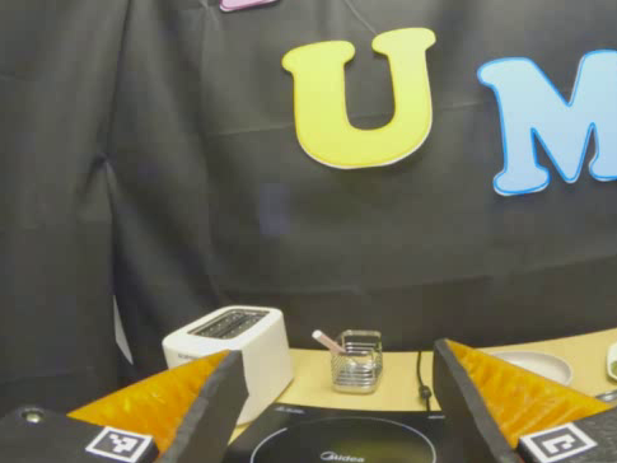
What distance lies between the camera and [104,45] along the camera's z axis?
986 millimetres

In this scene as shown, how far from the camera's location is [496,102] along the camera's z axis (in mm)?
769

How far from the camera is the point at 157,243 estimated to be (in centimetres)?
103.8

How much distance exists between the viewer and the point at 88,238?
0.960 metres

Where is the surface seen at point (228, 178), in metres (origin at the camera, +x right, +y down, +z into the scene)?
(-0.196, -0.140, 0.968)

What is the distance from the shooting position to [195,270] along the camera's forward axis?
1.023 meters

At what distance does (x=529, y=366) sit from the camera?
26.15 inches

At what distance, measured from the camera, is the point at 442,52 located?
2.611 ft

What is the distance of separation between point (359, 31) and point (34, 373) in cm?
123.5

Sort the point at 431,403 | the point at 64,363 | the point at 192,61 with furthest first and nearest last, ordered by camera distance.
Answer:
the point at 192,61, the point at 64,363, the point at 431,403

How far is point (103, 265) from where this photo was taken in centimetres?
99.3

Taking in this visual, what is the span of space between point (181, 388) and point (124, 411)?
2.6cm

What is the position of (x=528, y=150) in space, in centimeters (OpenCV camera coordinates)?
(47.4, -17.9, 76.8)

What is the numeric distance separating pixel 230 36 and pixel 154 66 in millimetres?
241

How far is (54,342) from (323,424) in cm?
69.8

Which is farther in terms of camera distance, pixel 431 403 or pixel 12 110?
pixel 12 110

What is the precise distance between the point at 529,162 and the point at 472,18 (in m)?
0.407

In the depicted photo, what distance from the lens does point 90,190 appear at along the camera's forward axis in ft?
3.224

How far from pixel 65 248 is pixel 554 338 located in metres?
1.192

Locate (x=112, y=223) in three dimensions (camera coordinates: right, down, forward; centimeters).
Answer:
(-55.2, -0.3, 106.1)

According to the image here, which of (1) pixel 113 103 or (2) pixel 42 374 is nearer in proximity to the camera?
(2) pixel 42 374

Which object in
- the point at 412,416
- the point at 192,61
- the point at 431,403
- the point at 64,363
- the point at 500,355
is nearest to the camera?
the point at 412,416

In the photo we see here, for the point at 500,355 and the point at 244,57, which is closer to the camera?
the point at 500,355
